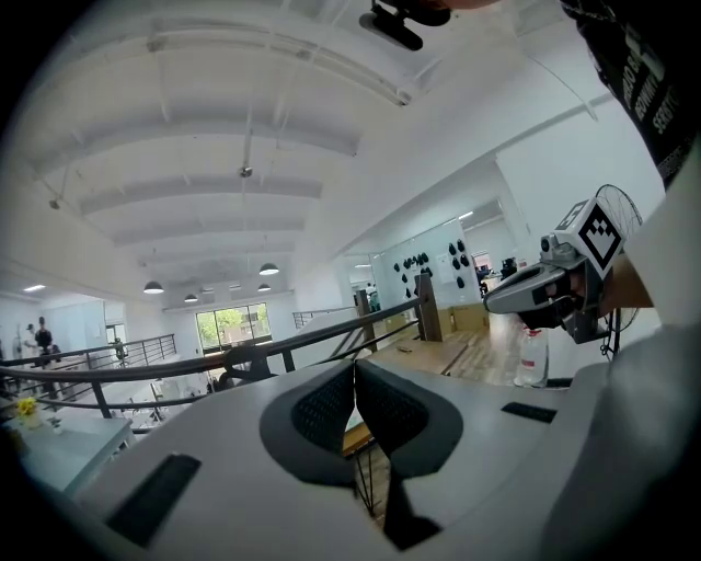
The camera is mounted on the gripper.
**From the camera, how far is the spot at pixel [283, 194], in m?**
It's roughly 3.09 m from the lens.

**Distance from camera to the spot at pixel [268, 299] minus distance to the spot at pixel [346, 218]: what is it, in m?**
About 2.72 m further away.

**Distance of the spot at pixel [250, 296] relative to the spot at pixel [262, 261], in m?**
approx 1.35 m

